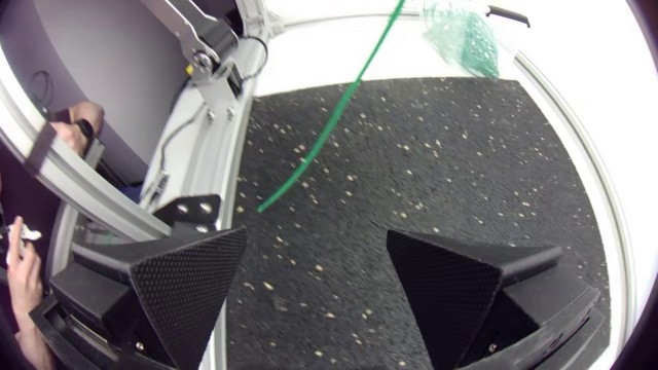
Please estimate how far point <422, 43> lies from point <206, 294>. (in centimeters) Tell me briefly.
Point <206, 294> lies at a distance from point <422, 43> of about 63.5 centimetres.
Any idea how far point <152, 38> is from point <134, 76>, in centimeters? Tell me briefly.
The actual distance between point <152, 38> and point <134, 76> is close to 34.2 centimetres.
Could you estimate how far point <375, 238> is from the camera, in centimeters? Tell me briefly.
Point <375, 238> lies at roughly 24.6 centimetres from the camera.
Depth to point <422, 43>, please. (in centimeters) Tell me briefly.
Seen from the camera, point <422, 43> lies at a depth of 48.6 centimetres.
Less than 4 centimetres between the lens and point <206, 294>?
no
Between point <152, 38> and point <437, 59>, what's closest to the camera? Tell me briefly.
Of point <152, 38> and point <437, 59>, the shallower in depth is point <437, 59>.
